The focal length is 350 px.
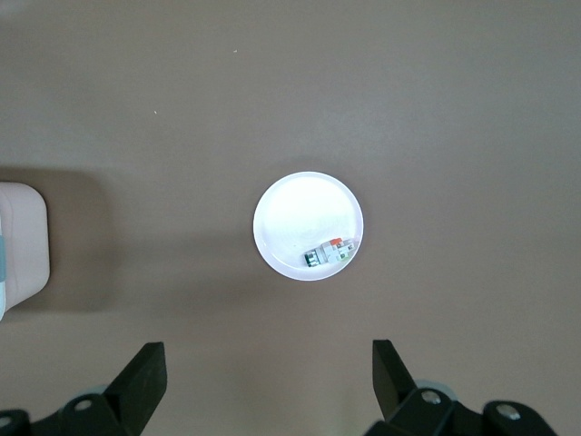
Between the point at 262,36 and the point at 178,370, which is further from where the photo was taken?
the point at 178,370

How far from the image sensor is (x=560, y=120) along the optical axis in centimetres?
58.0

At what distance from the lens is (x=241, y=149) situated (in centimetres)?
59.3

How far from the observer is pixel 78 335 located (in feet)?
2.091

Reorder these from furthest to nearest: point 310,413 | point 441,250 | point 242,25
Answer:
point 310,413 → point 441,250 → point 242,25

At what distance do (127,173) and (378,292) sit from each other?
48.1cm

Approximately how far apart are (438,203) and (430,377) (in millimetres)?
318

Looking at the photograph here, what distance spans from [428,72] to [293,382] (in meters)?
0.589

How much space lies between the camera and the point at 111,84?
1.915 ft

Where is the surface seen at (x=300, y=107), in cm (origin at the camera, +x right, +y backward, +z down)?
(1.4, -58.4, -18.6)

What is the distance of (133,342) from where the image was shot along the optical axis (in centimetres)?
63.8

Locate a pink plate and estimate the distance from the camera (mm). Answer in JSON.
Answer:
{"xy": [295, 218], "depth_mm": 602}

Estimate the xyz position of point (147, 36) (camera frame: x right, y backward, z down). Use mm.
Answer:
(-239, -574, -301)

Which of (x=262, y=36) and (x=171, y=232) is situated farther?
(x=171, y=232)

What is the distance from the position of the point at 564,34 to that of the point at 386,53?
0.287 m

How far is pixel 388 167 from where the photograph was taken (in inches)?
23.38

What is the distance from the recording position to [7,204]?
1.644 feet

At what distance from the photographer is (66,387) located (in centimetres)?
65.0
